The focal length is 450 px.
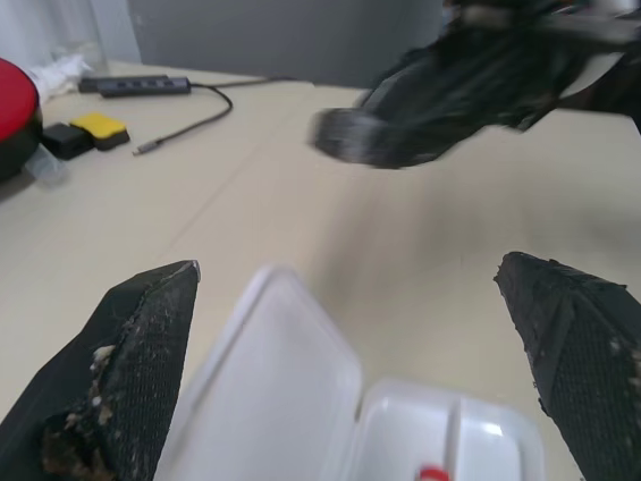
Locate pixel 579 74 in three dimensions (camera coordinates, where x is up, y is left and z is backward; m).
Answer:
(0.057, -0.089, -0.152)

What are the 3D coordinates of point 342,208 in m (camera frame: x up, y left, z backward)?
(0.028, -0.018, -0.387)

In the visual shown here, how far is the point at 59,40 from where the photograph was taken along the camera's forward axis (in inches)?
24.73

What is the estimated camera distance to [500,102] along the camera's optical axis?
0.516 ft

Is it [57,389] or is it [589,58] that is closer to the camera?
[57,389]

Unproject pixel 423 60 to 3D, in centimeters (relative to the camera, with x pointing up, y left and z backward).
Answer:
(6.6, -3.8, -16.2)

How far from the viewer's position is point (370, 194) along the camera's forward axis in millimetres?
404

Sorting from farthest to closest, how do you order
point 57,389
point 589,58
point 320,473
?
1. point 320,473
2. point 589,58
3. point 57,389

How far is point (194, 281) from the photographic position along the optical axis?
3.98 inches

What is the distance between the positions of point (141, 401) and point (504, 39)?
15.8 centimetres

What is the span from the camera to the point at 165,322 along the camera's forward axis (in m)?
0.081

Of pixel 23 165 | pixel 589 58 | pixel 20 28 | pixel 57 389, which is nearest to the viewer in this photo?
pixel 57 389

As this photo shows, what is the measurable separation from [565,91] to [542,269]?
10.1 cm

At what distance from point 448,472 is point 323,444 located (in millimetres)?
61

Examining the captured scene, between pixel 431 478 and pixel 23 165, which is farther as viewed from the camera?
pixel 23 165

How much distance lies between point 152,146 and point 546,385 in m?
0.477

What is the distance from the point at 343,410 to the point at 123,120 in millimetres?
467

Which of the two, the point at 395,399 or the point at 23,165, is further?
the point at 23,165

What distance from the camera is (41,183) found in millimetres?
432

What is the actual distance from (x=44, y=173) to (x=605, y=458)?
1.551 ft

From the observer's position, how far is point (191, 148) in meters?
0.486

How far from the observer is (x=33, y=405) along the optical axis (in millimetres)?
57

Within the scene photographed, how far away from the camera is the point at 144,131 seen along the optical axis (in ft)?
1.716
